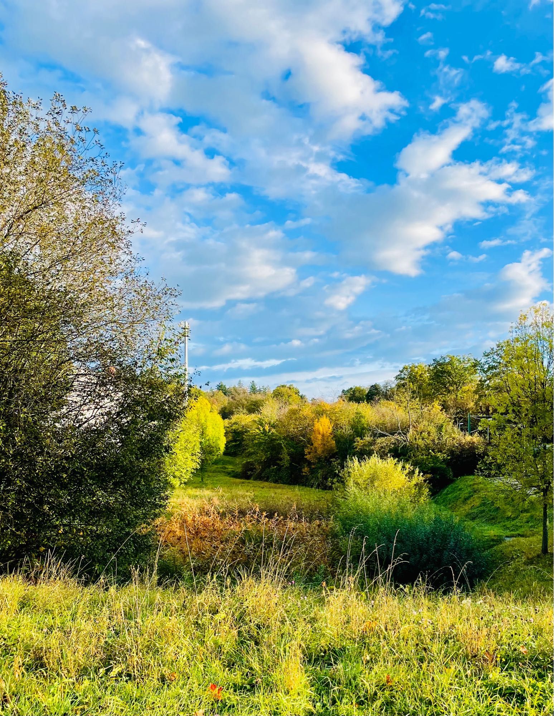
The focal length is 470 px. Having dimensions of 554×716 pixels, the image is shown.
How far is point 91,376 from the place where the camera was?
8.45 m

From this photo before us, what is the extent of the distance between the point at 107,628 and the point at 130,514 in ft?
14.1

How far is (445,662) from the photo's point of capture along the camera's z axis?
3371 millimetres

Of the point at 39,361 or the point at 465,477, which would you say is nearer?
the point at 39,361

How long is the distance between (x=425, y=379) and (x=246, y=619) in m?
29.3

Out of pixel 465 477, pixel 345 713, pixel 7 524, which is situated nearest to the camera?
pixel 345 713

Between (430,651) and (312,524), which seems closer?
(430,651)

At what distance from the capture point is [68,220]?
8.70 m

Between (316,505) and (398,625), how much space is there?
10.1 metres

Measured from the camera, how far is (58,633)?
3699mm

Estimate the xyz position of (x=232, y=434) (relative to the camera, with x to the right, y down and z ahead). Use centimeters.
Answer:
(-310, 535, 3253)

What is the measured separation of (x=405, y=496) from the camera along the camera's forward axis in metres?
11.6

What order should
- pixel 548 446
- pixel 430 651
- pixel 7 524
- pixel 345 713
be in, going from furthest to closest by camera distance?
pixel 548 446
pixel 7 524
pixel 430 651
pixel 345 713

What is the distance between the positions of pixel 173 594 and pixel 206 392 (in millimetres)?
40681

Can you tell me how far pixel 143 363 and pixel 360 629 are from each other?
20.6 feet

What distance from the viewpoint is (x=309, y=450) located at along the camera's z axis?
77.6 feet

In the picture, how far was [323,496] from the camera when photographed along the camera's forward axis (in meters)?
17.8

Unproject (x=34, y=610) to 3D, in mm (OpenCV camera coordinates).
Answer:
(-2374, 2477, 4570)

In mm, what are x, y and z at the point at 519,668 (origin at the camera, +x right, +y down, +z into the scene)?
(1775, 2269, 3412)

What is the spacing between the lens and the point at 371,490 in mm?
11625

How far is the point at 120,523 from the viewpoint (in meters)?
7.96

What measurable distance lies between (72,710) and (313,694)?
4.94 feet
